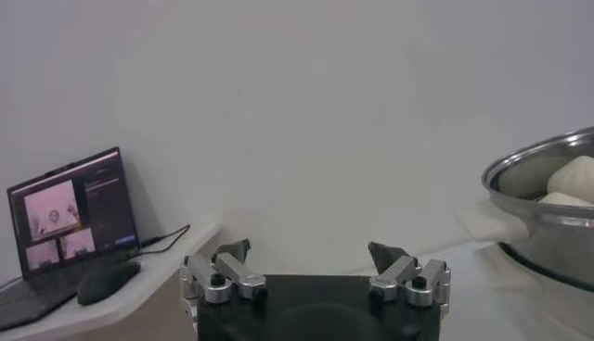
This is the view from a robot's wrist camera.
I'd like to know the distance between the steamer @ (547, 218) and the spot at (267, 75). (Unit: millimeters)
The distance from the steamer @ (547, 218) to the spot at (267, 75) is 546 mm.
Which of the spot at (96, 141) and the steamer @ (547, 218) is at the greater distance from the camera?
Between the spot at (96, 141) and the steamer @ (547, 218), the more distant from the lens is the spot at (96, 141).
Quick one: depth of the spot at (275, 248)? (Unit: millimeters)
The distance from the camera to the spot at (275, 248) is 708 mm.
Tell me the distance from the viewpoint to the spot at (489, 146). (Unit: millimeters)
From the viewpoint of this photo, the spot at (489, 146) is 609 mm away.
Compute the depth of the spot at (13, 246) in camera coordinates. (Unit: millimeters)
The scene depth at the spot at (13, 246) is 804 mm.
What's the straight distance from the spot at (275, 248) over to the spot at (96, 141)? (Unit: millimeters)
The spot at (96, 141) lies at a distance from the spot at (275, 248) of about 507 mm.
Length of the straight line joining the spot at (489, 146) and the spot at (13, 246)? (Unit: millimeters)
In the real scene, the spot at (489, 146) and the spot at (13, 246) are separated by 1179 mm, point to point.
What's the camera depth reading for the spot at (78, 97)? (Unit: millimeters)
Relative to the camera, the spot at (78, 97) sits at a depth of 733 mm.
